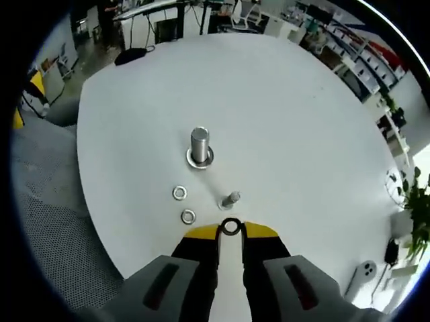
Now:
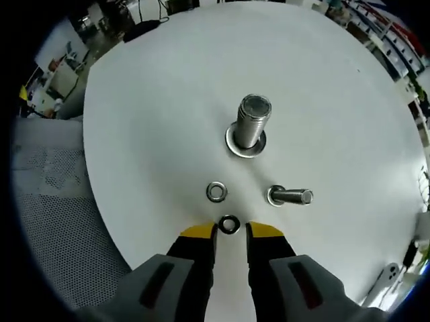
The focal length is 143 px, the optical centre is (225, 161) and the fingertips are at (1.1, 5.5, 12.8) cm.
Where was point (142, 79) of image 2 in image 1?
[128, 105]
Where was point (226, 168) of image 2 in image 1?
[186, 176]
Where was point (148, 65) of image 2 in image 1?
[133, 93]
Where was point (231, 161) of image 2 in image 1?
[190, 171]
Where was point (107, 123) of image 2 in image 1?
[99, 138]
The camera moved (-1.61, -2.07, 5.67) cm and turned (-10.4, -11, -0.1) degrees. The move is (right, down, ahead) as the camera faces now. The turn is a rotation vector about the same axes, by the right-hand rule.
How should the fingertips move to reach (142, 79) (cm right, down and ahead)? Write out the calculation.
Match in image 1: (128, 105)
Lens distortion: too large to triangulate
Estimated depth ≈ 16.6 cm
Right of the camera ≈ -12.8 cm
Down from the camera ≈ -12.8 cm
Offset = (right, down, depth) − fingertips = (-12.8, -12.8, 16.6) − (1.1, 5.5, 12.8) = (-13.9, -18.3, 3.8) cm
Would closing now pinch that exact spot? no
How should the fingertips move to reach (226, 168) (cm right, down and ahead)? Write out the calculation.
Match in image 1: (186, 176)
Lens distortion: small
Without the rotation = (186, 176) rotated by (10.4, 11, 0.1) degrees = (214, 150)
Parallax in y = 150 − 168 = -18 px
Pixels from centre = 150 − 161 = -11 px
Depth = (focal length × move down − pixels from centre × move ahead) ÷ parallax = (143 × (-2.07) − (-11) × 5.67) ÷ (-18) = (-296.01 − (-62.37)) ÷ (-18) = -233.64 ÷ (-18) = 13.0 cm
Right of the camera = (x − centre x) × depth ÷ focal length = (226 − 225) × 13.0 ÷ 143 = 0.1 cm
Down from the camera = (y − centre y) × depth ÷ focal length = (168 − 161) × 13.0 ÷ 143 = 0.6 cm
Offset = (right, down, depth) − fingertips = (0.1, 0.6, 13.0) − (1.1, 5.5, 12.8) = (-1.0, -4.9, 0.2) cm
Would closing now pinch that exact spot? no
